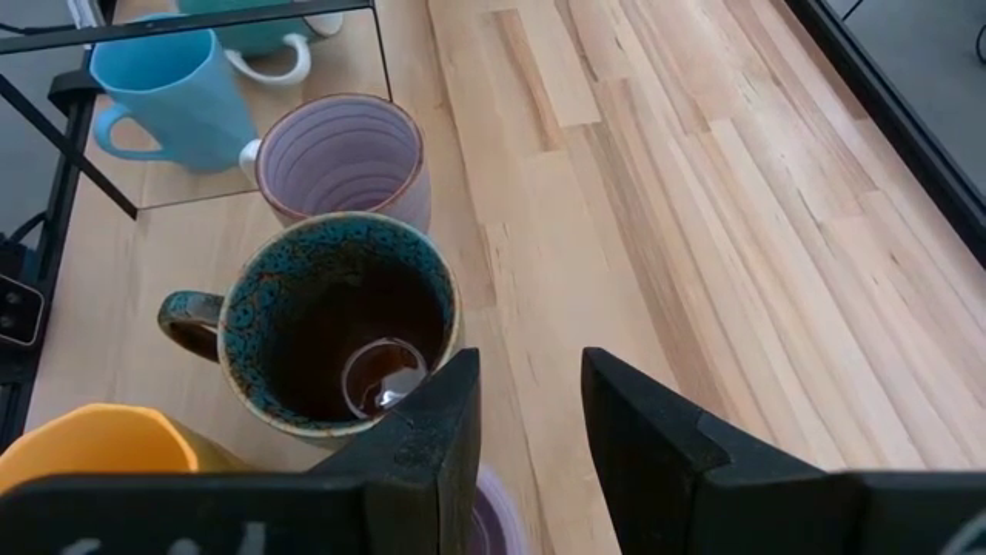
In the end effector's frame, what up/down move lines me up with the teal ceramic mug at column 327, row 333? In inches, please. down 2.6
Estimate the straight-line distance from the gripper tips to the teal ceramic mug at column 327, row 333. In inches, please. 7.5
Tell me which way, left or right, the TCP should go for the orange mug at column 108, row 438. left
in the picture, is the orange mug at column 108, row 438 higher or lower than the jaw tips lower
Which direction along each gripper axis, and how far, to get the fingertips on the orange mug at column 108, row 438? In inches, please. left 6.6; down 3.0; forward 2.9
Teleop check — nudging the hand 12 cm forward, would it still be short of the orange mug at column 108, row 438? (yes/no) no
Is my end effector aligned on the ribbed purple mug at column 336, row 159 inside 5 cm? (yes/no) no
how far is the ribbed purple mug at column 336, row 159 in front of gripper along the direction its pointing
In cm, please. 20.3
